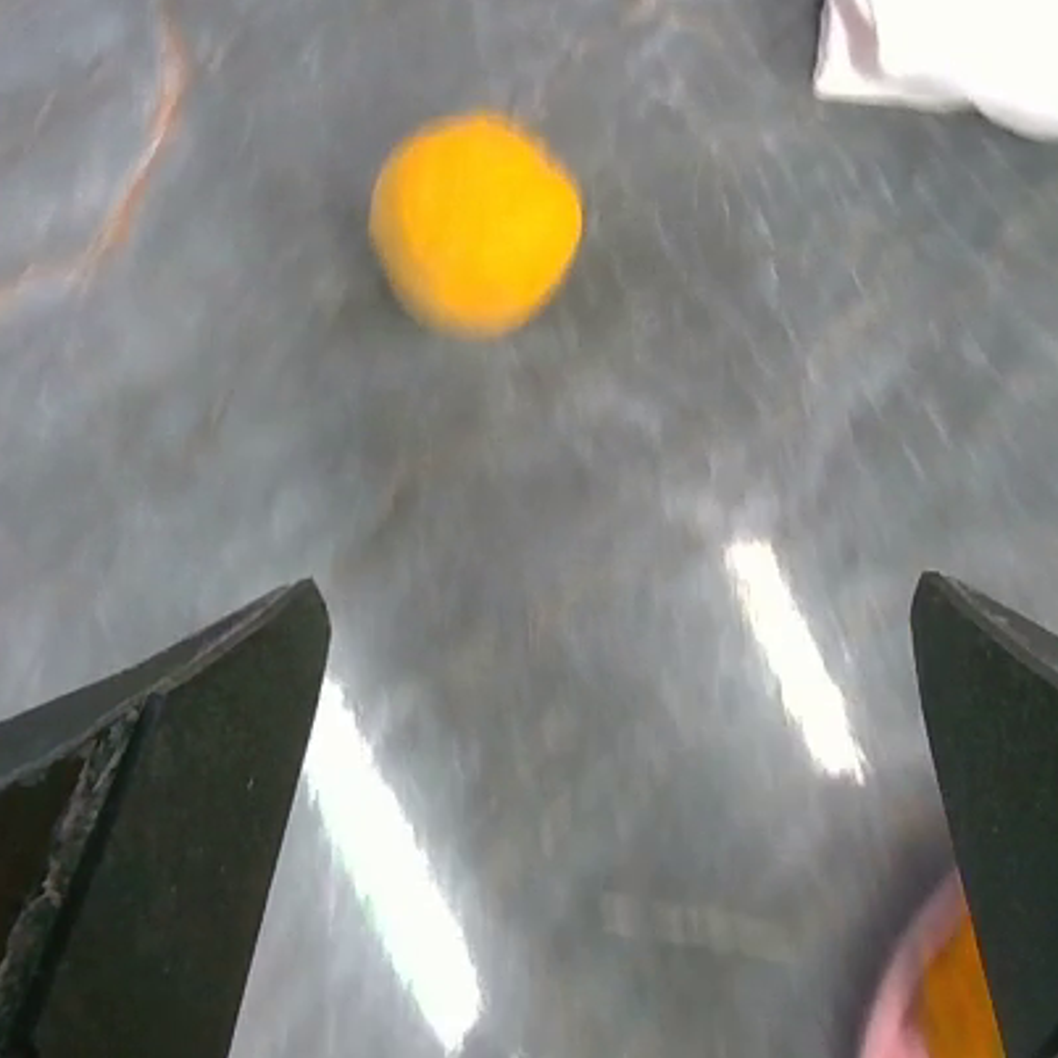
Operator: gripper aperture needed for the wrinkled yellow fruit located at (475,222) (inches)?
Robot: The wrinkled yellow fruit located at (475,222) is approximately 2.3 in in width.
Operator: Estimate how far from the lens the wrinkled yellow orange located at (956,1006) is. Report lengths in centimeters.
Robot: The camera is separated from the wrinkled yellow orange located at (956,1006) by 30.0 cm.
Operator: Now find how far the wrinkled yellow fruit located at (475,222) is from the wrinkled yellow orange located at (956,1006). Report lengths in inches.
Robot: Straight-line distance, the wrinkled yellow orange located at (956,1006) to the wrinkled yellow fruit located at (475,222): 10.4 in.
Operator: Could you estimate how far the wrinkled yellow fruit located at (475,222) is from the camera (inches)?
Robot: The camera sees the wrinkled yellow fruit located at (475,222) at a depth of 11.0 in.
